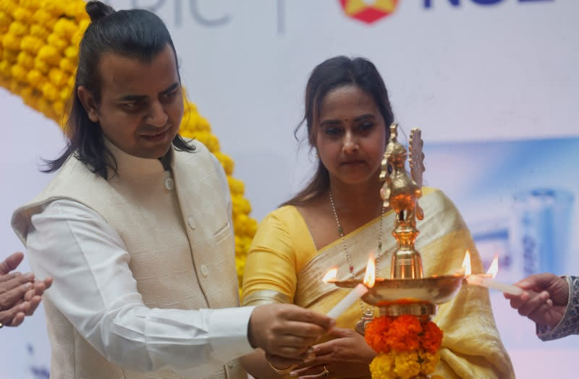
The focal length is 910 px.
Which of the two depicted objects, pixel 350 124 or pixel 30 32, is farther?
pixel 30 32

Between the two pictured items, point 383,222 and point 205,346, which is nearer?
point 205,346

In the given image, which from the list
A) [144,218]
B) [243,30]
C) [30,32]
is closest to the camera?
[144,218]

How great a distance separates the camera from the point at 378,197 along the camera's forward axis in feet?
10.1

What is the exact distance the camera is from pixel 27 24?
3.71m

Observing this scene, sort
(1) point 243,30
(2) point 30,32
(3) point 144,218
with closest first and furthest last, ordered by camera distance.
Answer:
(3) point 144,218
(2) point 30,32
(1) point 243,30

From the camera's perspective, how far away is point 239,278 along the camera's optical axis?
12.2ft

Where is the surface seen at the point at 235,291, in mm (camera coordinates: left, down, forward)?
(167, 316, 2814)

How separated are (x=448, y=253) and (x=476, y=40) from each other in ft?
5.35

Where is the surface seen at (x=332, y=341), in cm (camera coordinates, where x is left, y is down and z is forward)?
(-12, 43, 255)

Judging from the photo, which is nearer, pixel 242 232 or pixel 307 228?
pixel 307 228

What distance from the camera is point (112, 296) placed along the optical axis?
2289mm

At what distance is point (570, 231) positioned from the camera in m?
4.14

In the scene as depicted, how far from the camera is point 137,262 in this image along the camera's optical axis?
8.28 feet

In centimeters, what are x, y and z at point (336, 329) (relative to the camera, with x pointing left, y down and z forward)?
(-13, 39, 251)

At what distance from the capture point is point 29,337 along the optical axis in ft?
14.9

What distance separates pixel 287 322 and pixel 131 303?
0.47 meters

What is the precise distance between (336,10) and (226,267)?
195cm

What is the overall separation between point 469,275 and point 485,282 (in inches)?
2.2

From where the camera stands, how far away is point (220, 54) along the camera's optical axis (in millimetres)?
4426

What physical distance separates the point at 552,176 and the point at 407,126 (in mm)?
700

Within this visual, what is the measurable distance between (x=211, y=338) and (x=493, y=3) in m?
2.62

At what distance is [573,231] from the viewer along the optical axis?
4137 millimetres
